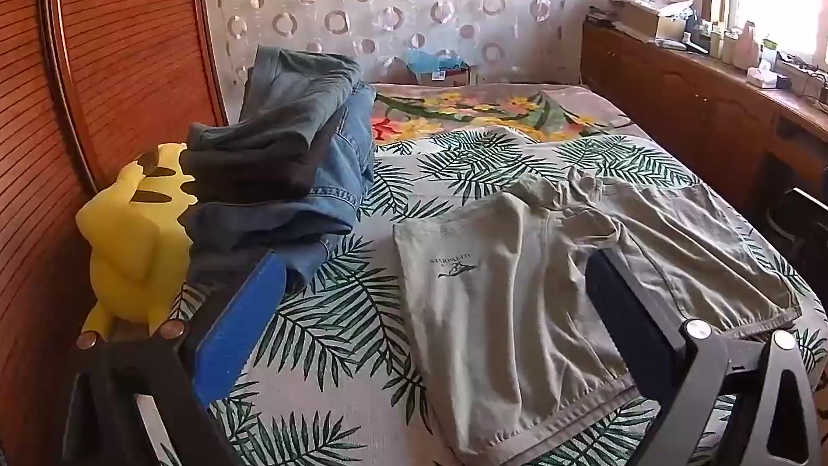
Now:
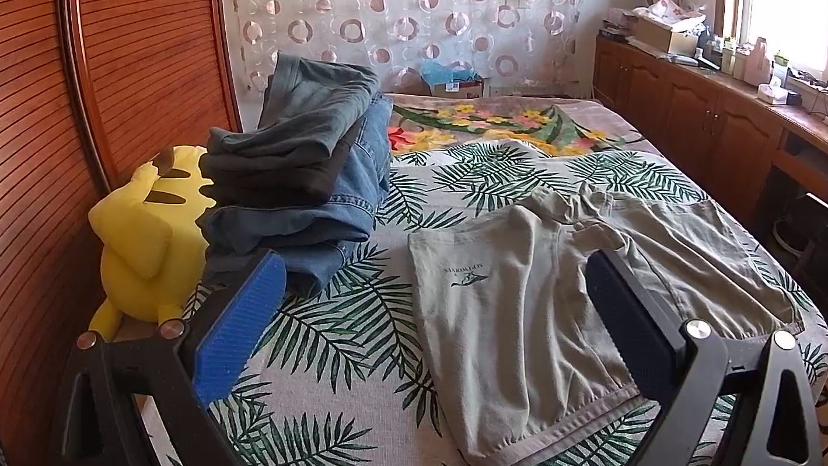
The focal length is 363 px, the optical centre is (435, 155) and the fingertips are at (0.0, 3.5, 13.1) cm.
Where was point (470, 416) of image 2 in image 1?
[460, 412]
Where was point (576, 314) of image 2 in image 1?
[568, 304]
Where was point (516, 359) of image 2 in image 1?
[507, 352]
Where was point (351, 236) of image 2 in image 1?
[334, 228]
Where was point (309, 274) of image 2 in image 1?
[293, 269]
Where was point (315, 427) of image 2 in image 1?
[303, 427]
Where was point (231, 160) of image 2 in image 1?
[212, 156]
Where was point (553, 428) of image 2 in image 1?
[547, 423]
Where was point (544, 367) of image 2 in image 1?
[535, 359]
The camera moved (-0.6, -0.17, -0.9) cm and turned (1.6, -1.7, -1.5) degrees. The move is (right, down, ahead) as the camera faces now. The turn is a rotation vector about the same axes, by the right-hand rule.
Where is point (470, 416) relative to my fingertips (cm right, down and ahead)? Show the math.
Same point in image 1: (460, 412)
Lens distortion: too large to triangulate
Depth ≈ 19.9 cm
Right of the camera ≈ 2.4 cm
Down from the camera ≈ 17.8 cm
From the fingertips = (right, down, depth) − fingertips = (2.4, 17.8, 19.9) − (0.0, 3.5, 13.1) = (2.4, 14.3, 6.8) cm
Would the fingertips close on that exact spot? no
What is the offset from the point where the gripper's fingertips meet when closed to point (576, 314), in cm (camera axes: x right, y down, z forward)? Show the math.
Same point in image 1: (568, 304)
Lens distortion: too large to triangulate
Depth ≈ 27.8 cm
Right of the camera ≈ 12.3 cm
Down from the camera ≈ 13.9 cm
From the fingertips = (right, down, depth) − fingertips = (12.3, 13.9, 27.8) − (0.0, 3.5, 13.1) = (12.3, 10.4, 14.7) cm
Would the fingertips close on that exact spot? no
